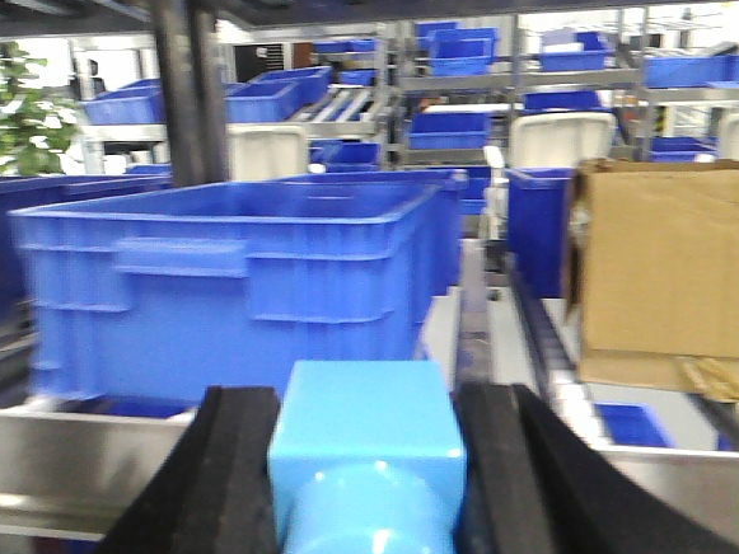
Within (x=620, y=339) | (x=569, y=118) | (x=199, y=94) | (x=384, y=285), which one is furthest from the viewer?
(x=569, y=118)

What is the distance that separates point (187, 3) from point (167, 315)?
0.565 meters

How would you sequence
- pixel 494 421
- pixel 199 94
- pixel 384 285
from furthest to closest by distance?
pixel 199 94 > pixel 384 285 > pixel 494 421

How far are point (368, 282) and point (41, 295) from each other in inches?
10.45

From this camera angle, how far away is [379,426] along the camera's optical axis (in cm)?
9.8

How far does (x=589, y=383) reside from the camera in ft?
1.913

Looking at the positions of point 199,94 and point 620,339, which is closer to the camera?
point 620,339

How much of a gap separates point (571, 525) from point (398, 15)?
3.497 ft

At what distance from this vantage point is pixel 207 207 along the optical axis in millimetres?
845

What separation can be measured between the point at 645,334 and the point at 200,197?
1.861ft

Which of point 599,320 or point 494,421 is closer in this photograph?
point 494,421

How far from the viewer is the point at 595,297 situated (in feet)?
1.679

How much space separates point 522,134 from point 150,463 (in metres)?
2.082

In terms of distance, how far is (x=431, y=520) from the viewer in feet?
0.284

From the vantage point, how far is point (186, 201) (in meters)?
0.809

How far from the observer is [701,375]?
0.521m

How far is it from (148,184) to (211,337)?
2.010 feet

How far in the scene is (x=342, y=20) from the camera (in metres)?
1.003

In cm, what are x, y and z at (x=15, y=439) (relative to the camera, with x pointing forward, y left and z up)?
(46.1, 25.6, -11.7)

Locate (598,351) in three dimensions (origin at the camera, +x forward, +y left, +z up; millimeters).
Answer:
(534, -192, -63)

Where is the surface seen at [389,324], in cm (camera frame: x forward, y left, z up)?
(50.6, -1.7, -3.9)

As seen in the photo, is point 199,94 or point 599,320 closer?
point 599,320

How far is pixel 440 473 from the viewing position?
0.302 feet
